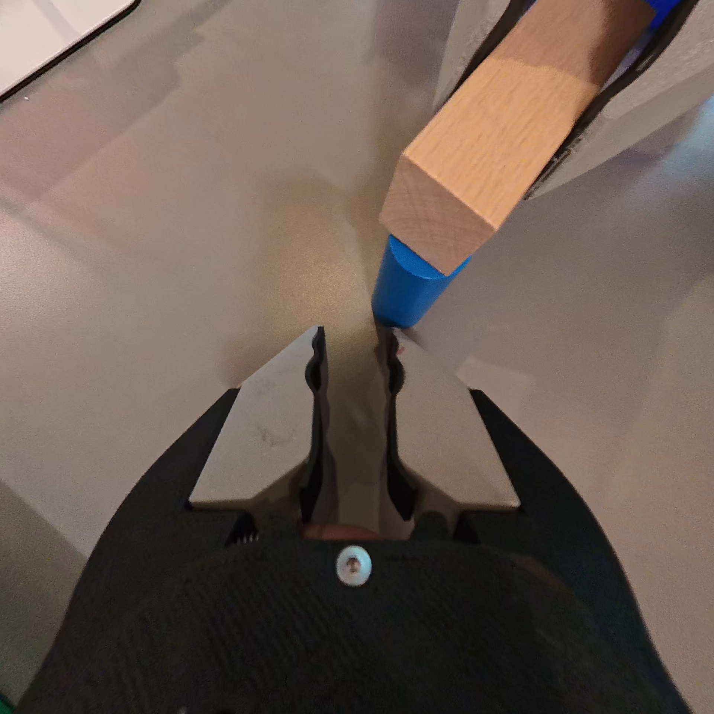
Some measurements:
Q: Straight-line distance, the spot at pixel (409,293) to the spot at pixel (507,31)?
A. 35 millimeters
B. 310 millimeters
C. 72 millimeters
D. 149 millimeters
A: C.
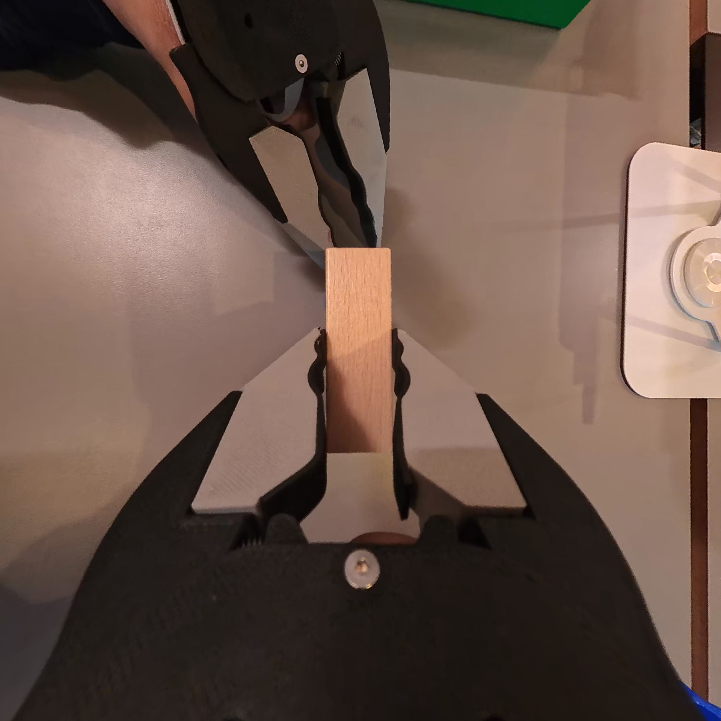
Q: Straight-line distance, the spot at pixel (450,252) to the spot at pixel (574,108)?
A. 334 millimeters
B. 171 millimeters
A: B.
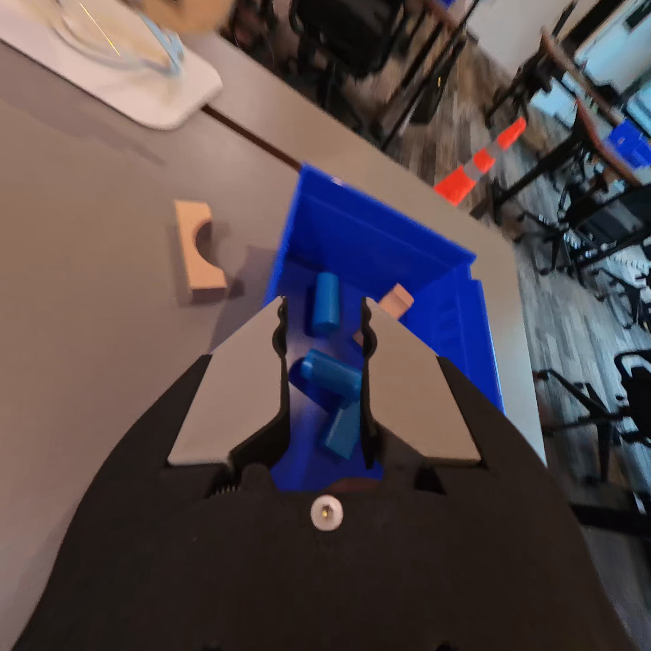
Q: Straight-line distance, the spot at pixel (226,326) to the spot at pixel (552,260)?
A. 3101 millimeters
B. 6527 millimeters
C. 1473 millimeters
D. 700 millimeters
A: A.
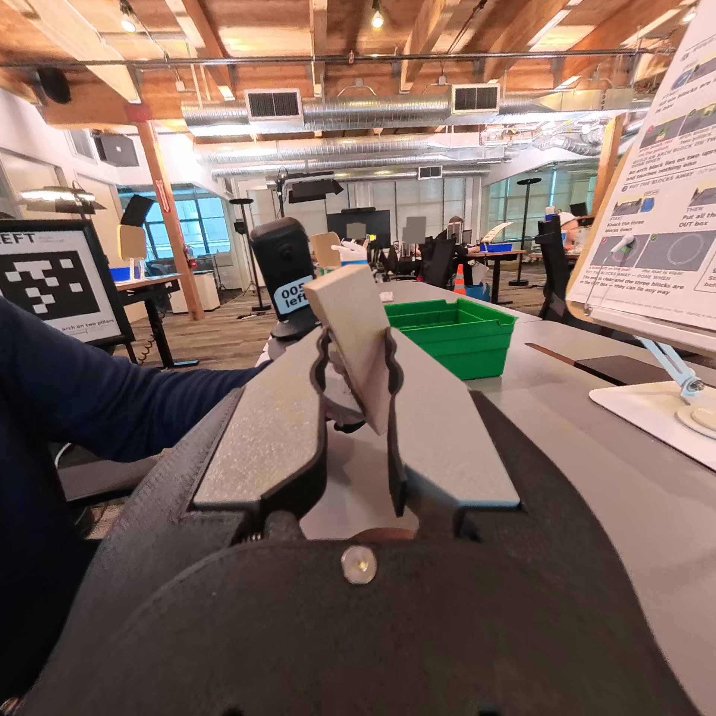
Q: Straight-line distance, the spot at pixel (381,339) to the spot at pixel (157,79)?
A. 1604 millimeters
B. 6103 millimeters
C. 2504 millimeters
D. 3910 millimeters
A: B.
